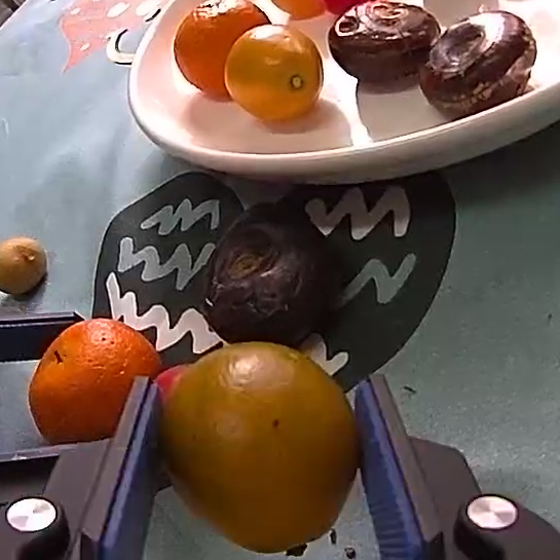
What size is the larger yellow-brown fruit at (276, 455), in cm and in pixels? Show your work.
Physical size ≈ 3.9 cm
Edges: (181, 377), (341, 508)
Apparent size = √((341 - 181)² + (508 - 377)²) = 207 px
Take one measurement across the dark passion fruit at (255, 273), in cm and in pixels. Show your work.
Physical size ≈ 4.0 cm
Edges: (210, 270), (337, 279)
Apparent size = √((337 - 210)² + (279 - 270)²) = 127 px
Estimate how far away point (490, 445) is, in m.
0.139
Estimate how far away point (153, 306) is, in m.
0.228
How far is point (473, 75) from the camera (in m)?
0.187
